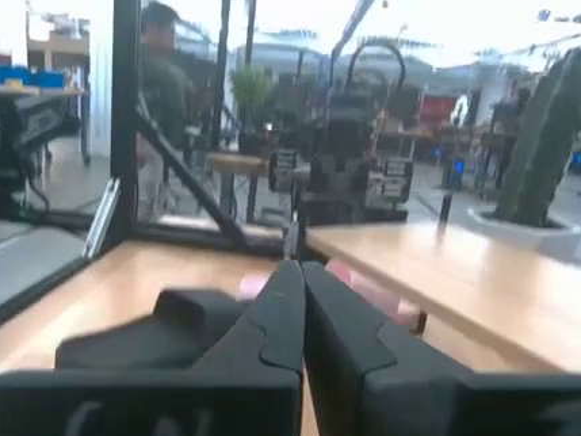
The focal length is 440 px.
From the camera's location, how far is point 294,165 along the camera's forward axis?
23.65 inches

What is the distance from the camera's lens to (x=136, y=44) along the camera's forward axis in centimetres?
69.7

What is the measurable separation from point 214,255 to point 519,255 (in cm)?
47.5

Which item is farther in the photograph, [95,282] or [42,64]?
[42,64]

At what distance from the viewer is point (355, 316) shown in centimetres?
7.8

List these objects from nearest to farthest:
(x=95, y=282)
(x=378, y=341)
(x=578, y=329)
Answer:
(x=378, y=341) → (x=578, y=329) → (x=95, y=282)

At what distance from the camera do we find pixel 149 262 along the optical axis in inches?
27.27

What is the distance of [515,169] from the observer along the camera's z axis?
0.626 m

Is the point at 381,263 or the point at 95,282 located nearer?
the point at 381,263

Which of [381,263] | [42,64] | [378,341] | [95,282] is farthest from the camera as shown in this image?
[42,64]

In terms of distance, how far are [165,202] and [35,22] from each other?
13.750 ft

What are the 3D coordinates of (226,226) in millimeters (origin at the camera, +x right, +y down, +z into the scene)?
(-113, 16, 769)

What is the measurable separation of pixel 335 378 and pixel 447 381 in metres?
0.034

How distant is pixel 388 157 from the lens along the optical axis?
59.7 centimetres

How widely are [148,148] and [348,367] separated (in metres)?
0.760

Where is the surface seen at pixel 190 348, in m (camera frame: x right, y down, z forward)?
(-0.097, 0.125, 0.414)

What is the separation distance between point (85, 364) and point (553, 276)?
1.307 feet

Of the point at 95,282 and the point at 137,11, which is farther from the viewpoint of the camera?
the point at 137,11

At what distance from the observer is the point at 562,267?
407mm

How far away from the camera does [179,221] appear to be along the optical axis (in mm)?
841

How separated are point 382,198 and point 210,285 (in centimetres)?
27.1

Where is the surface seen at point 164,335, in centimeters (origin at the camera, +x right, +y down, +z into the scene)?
(-12.6, 11.7, 42.9)

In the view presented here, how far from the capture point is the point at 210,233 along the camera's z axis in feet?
2.629
